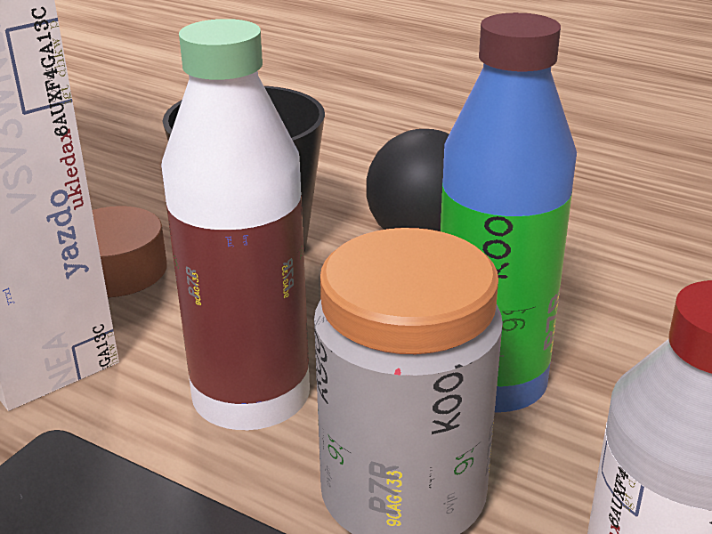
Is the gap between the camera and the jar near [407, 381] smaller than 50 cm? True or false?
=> True.
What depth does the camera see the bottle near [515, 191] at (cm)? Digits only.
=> 36.7
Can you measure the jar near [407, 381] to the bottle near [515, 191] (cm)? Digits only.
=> 9.8
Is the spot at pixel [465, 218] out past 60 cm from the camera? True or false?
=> False.
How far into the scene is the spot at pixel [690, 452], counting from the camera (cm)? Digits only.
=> 27.0
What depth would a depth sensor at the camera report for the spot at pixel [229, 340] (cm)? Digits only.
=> 39.2
